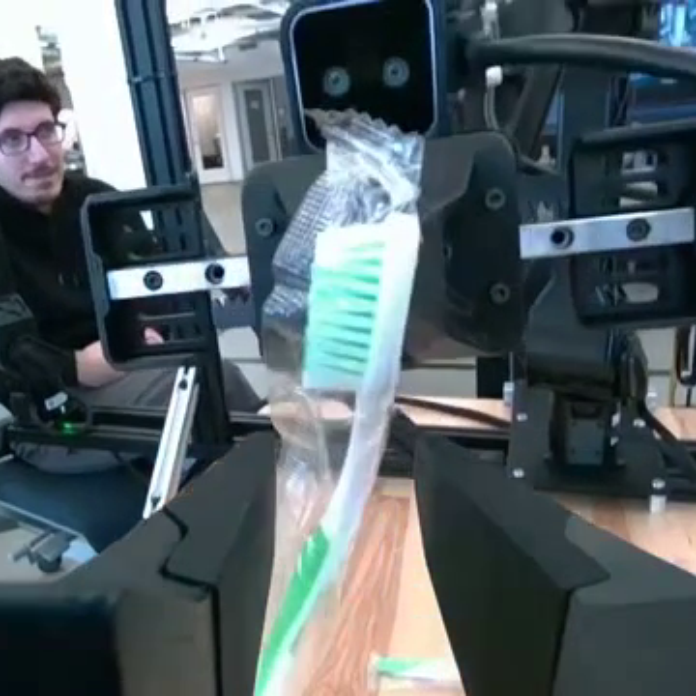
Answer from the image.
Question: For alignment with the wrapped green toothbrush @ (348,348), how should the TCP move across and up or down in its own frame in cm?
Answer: 0.0 to the right / 1.8 up

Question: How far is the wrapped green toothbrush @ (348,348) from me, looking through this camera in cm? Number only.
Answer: 10.6

